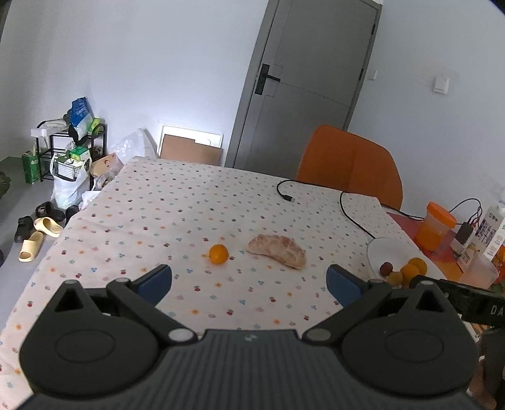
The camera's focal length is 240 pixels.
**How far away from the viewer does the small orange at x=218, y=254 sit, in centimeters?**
29.0cm

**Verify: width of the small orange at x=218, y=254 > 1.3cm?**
yes

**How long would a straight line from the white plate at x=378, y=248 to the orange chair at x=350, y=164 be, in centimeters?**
55.4cm

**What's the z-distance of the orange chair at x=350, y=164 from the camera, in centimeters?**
84.2cm

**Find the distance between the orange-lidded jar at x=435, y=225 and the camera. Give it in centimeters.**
47.4cm

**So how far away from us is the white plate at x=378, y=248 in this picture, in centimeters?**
37.2cm

